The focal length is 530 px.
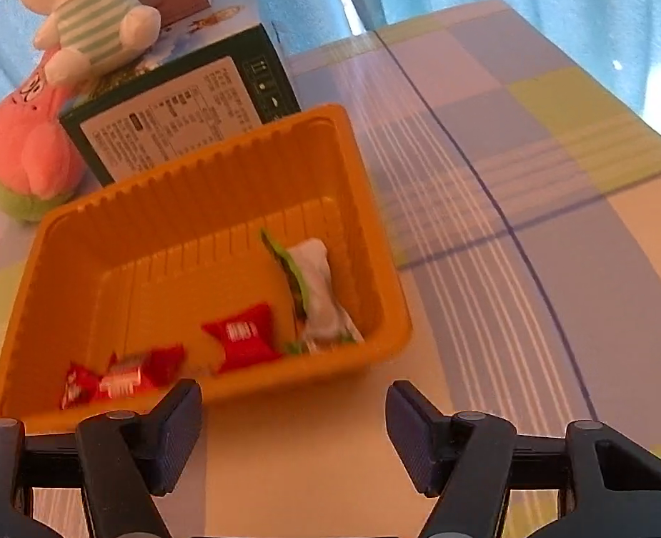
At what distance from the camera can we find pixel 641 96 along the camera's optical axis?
2.299 feet

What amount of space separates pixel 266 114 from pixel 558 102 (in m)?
0.257

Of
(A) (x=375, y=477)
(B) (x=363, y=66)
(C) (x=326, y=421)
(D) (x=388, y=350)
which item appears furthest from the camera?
(B) (x=363, y=66)

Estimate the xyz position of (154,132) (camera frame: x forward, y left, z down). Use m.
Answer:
(0.448, 0.155, -0.121)

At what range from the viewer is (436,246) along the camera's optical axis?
1.176ft

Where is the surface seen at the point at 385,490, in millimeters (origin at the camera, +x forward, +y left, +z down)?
(259, -29, 113)

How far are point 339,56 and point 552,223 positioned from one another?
14.75 inches

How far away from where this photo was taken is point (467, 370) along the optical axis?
11.48 inches

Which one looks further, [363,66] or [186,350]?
[363,66]

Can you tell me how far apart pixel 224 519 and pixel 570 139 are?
36.4cm

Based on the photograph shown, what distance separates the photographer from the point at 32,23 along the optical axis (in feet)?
2.311

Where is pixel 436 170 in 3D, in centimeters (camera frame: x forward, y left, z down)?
(40.9, -8.3, -7.6)

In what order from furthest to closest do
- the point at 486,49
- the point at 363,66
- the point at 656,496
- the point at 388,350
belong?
the point at 363,66, the point at 486,49, the point at 388,350, the point at 656,496

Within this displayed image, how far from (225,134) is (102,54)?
134 mm

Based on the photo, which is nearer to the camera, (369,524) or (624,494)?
(624,494)

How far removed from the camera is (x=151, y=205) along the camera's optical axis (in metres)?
0.406

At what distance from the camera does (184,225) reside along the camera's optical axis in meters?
0.419

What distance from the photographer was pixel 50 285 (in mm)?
380

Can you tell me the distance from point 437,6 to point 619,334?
581 mm

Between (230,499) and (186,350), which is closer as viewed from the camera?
(230,499)

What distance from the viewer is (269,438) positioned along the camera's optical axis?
299 mm

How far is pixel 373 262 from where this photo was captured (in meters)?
0.280

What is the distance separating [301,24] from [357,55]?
119 millimetres
